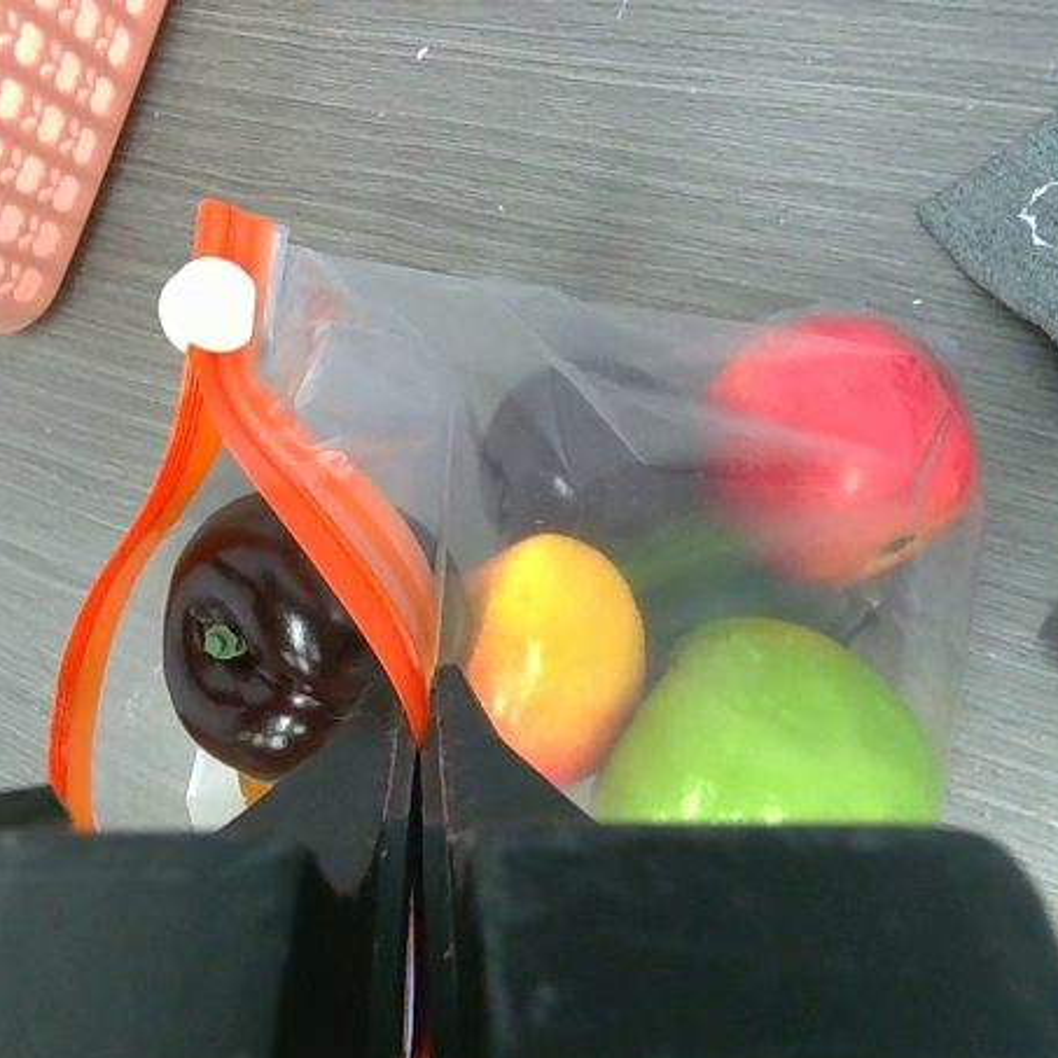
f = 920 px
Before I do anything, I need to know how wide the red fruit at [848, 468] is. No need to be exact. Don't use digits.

Eight centimetres

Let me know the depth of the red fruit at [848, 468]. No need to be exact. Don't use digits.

Thirty-one centimetres

